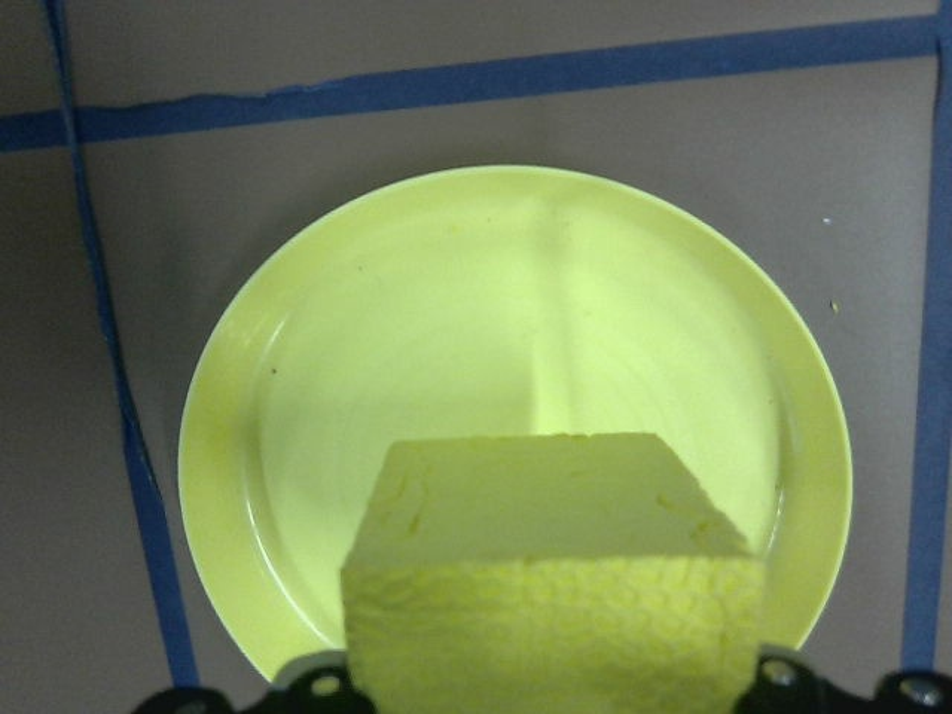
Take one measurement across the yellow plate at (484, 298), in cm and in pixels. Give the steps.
Actual size ~ 19.6 cm
Edge pixels: (181, 434), (836, 394)
Size in the image = sqrt((836 - 181)**2 + (434 - 394)**2) = 656 px
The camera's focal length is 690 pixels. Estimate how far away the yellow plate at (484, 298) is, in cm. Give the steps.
Depth = focal length * actual size / size in the image = 690 * 19.6 / 656 = 20.6 cm
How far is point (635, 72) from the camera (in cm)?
19.0
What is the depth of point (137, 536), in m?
0.235
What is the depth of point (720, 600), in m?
0.106
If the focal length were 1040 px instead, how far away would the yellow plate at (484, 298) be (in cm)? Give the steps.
Depth = focal length * actual size / size in the image = 1040 * 19.6 / 656 = 31.1 cm
